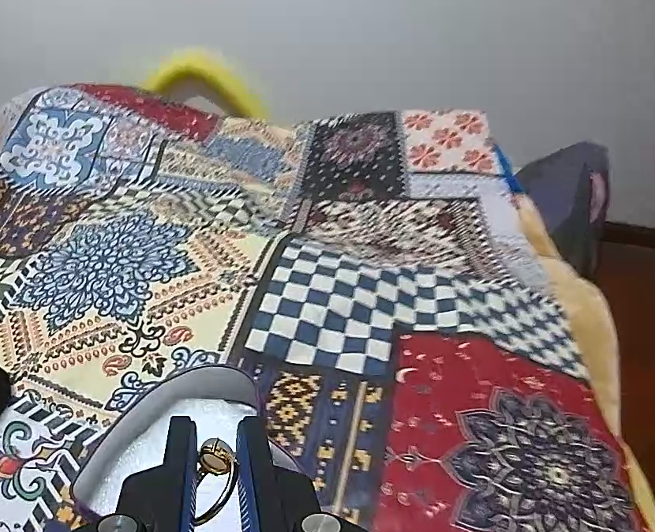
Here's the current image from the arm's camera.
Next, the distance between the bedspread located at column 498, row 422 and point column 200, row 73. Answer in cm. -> 128.1
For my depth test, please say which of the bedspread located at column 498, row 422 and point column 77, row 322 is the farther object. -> point column 77, row 322
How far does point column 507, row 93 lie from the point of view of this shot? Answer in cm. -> 130.5
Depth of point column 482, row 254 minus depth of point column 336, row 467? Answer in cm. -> 26.6
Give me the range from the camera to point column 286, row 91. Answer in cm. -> 132.9
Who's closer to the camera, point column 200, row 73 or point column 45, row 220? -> point column 45, row 220
